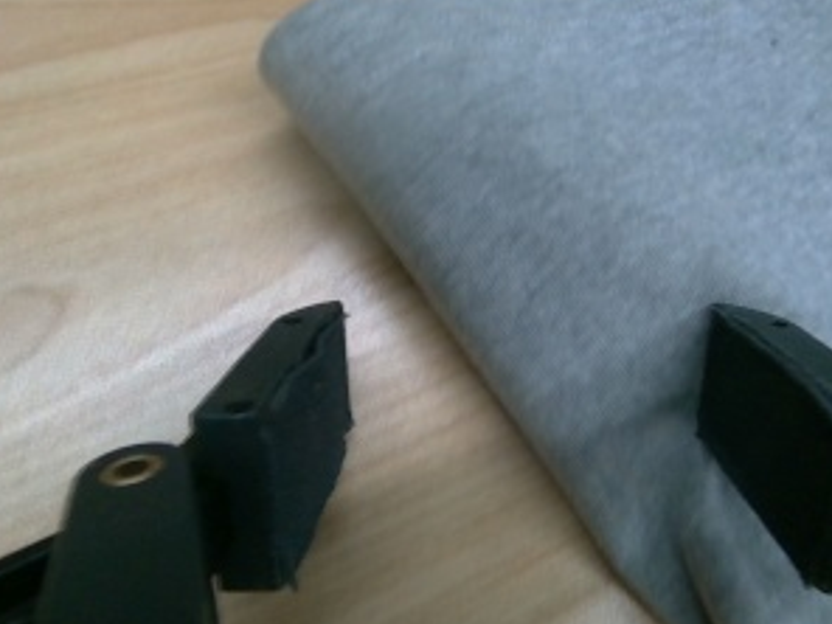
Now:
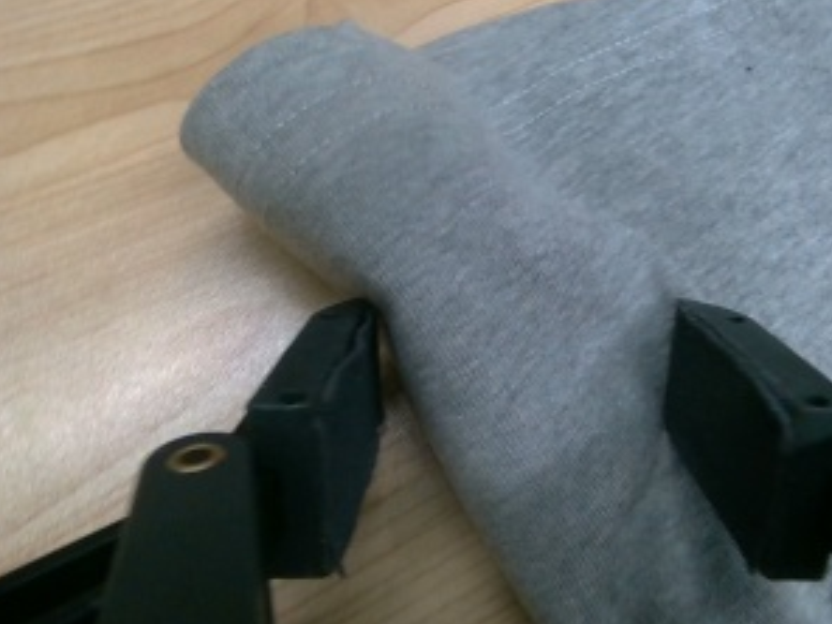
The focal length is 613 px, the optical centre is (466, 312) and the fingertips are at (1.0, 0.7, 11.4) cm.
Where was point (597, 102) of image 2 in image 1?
[645, 52]
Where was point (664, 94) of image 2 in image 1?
[703, 54]
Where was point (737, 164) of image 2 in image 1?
[766, 117]
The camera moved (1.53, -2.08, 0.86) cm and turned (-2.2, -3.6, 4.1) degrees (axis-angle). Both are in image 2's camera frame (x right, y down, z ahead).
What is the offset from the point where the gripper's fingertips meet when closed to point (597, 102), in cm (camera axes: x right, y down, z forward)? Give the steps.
Same point in image 1: (645, 52)
Lens distortion: small
Corrected for the turn = (645, 52) rotated by (2.2, 3.6, -4.1) degrees = (670, 4)
Parallax in y = 4 - 102 = -98 px
Pixels from centre = 4 - 312 = -308 px
Depth = (focal length * move down - pixels from centre * move ahead) / parallax = (613 * (-2.08) - (-308) * 0.86) / (-98) = (-1275.04 - (-264.88)) / (-98) = -1010.16 / (-98) = 10.3 cm
Right of the camera = (x - centre x) * depth / focal length = (597 - 466) * 10.3 / 613 = 2.2 cm
Down from the camera = (y - centre y) * depth / focal length = (102 - 312) * 10.3 / 613 = -3.5 cm
Offset = (right, down, depth) - fingertips = (2.2, -3.5, 10.3) - (1.0, 0.7, 11.4) = (1.2, -4.2, -1.1) cm
Between the fingers? no
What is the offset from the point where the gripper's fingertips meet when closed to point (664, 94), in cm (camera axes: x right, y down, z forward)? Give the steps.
Same point in image 1: (703, 54)
Lens distortion: small
Corrected for the turn = (703, 54) rotated by (2.2, 3.6, -4.1) degrees = (732, 0)
Parallax in y = 0 - 94 = -94 px
Pixels from centre = 0 - 312 = -312 px
Depth = (focal length * move down - pixels from centre * move ahead) / parallax = (613 * (-2.08) - (-312) * 0.86) / (-94) = (-1275.04 - (-268.32)) / (-94) = -1006.72 / (-94) = 10.7 cm
Right of the camera = (x - centre x) * depth / focal length = (664 - 466) * 10.7 / 613 = 3.5 cm
Down from the camera = (y - centre y) * depth / focal length = (94 - 312) * 10.7 / 613 = -3.8 cm
Offset = (right, down, depth) - fingertips = (3.5, -3.8, 10.7) - (1.0, 0.7, 11.4) = (2.5, -4.5, -0.7) cm
Between the fingers? no
